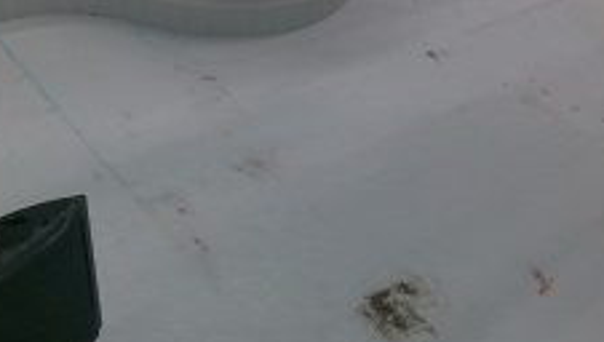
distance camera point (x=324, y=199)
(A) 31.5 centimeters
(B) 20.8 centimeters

B

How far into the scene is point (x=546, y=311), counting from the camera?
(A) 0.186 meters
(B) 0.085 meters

A

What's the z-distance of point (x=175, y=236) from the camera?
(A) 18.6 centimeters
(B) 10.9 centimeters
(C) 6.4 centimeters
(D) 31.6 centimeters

A

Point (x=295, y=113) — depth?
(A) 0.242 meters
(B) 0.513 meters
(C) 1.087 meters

A

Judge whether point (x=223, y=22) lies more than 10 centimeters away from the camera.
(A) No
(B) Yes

B

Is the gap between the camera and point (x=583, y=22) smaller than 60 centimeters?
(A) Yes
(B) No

A

